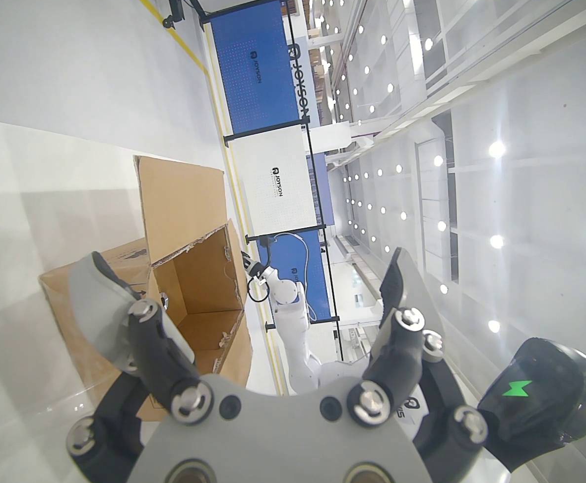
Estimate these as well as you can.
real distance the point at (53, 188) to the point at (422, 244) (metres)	6.5
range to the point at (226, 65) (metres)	2.9
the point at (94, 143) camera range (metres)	0.4
